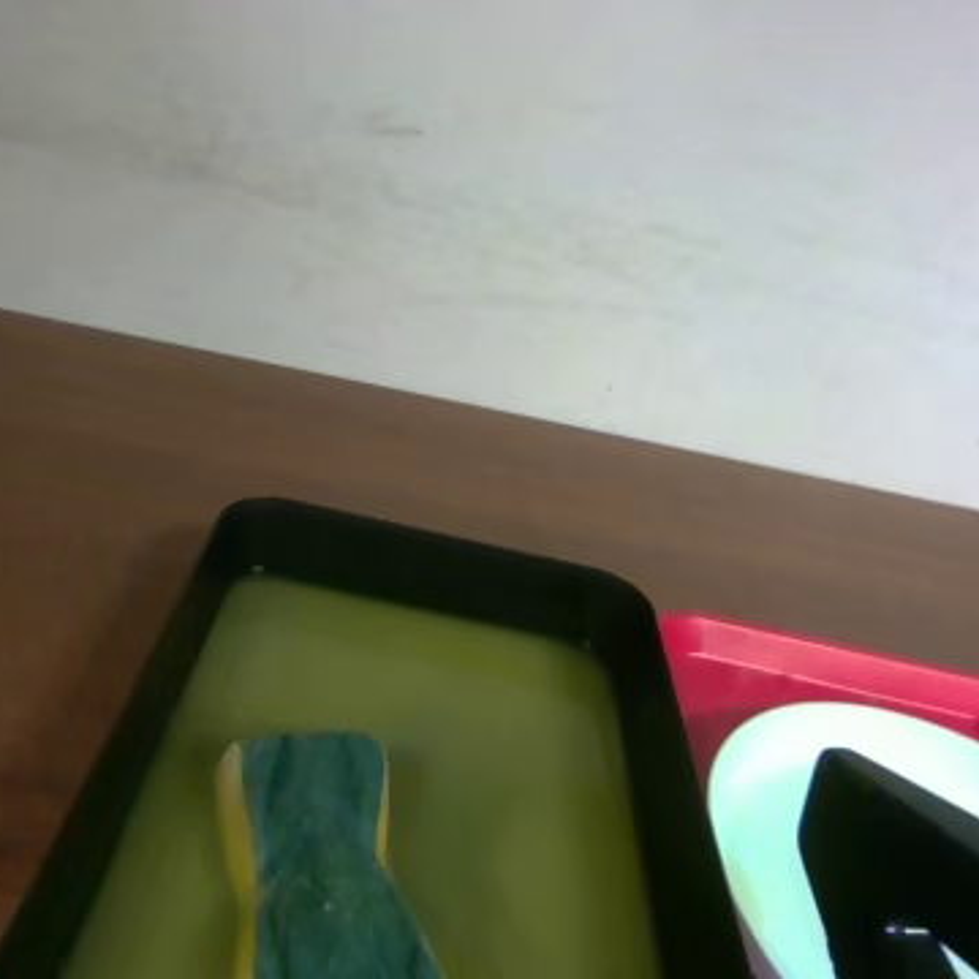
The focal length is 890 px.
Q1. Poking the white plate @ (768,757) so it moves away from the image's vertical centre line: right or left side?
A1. Left

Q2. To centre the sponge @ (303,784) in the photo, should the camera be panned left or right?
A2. Left

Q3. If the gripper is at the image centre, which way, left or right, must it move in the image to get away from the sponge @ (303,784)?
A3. Right

